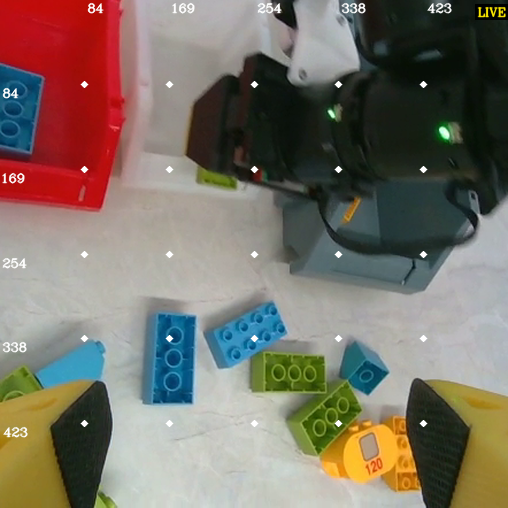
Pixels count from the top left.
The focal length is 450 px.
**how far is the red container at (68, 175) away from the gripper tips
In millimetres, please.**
249

